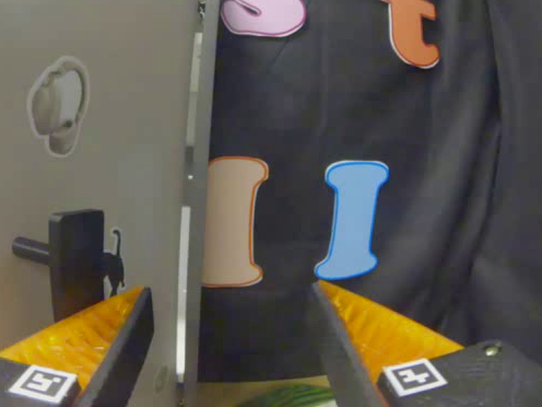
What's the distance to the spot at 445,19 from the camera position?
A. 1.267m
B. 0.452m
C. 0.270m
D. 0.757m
D. 0.757m
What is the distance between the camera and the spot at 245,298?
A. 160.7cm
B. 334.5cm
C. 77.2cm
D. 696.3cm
C. 77.2cm
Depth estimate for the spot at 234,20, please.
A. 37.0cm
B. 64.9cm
B. 64.9cm
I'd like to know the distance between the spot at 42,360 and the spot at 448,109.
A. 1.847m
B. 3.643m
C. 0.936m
C. 0.936m
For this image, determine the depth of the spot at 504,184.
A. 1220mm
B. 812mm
B. 812mm
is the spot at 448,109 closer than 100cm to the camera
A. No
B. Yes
B. Yes
